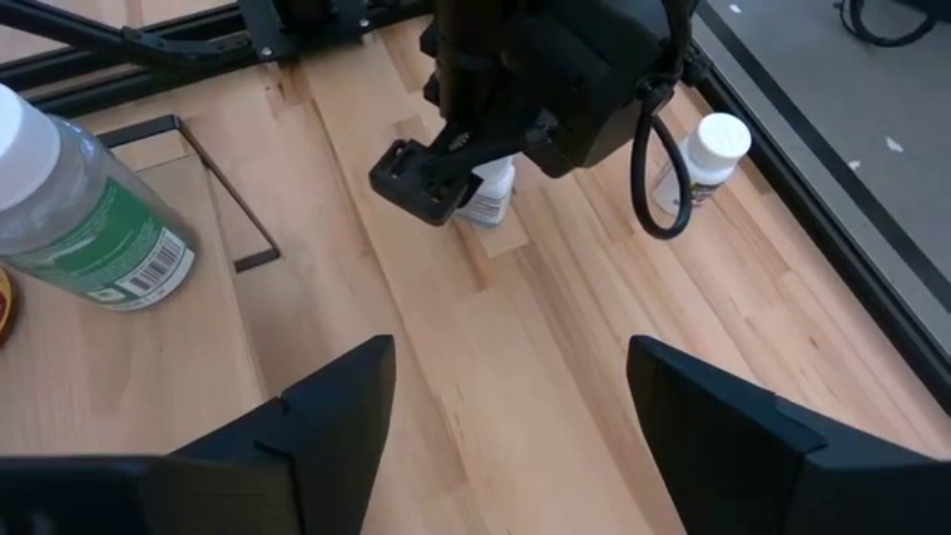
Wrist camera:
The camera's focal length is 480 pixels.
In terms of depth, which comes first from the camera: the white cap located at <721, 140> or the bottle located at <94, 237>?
I'd say the bottle.
